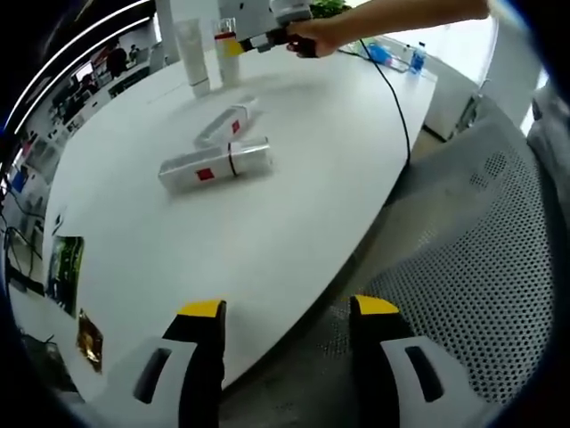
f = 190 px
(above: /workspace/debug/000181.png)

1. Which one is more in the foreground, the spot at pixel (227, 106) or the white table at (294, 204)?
The white table at (294, 204)
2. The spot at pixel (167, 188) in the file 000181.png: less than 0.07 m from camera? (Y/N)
N
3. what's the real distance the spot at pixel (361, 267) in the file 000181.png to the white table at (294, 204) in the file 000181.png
Approx. 0.083 m
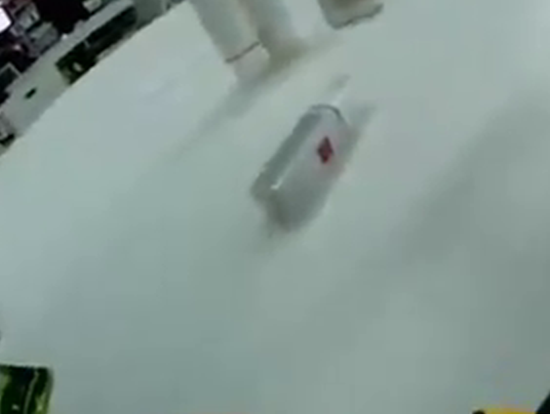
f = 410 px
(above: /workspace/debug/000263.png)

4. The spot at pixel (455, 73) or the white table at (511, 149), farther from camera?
The spot at pixel (455, 73)
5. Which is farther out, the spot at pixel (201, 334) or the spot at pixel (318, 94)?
The spot at pixel (318, 94)
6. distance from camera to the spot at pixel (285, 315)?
Approx. 0.220 m
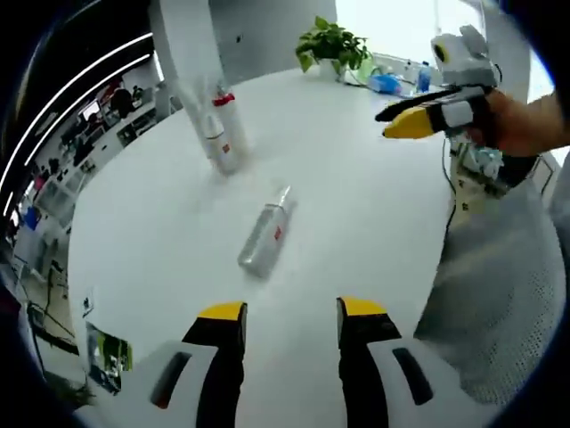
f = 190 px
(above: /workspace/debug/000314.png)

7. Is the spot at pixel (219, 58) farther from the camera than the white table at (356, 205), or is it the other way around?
The spot at pixel (219, 58)
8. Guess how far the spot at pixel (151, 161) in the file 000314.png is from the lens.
Approx. 0.445 m
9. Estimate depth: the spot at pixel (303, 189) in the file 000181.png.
Approx. 0.185 m
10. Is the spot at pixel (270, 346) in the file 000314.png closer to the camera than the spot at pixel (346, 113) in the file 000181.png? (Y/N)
Y
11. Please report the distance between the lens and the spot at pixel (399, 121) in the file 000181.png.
Approx. 0.272 m
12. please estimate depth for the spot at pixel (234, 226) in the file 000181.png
Approx. 0.163 m
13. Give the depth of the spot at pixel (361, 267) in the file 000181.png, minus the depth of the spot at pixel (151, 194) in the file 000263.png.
-0.224 m
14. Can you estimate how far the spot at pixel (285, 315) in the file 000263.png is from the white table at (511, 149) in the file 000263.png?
Approx. 0.168 m
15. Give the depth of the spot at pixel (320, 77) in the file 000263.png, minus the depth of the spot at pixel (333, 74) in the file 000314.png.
-0.350 m
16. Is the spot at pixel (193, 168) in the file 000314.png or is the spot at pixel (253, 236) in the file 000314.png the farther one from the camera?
The spot at pixel (193, 168) in the file 000314.png
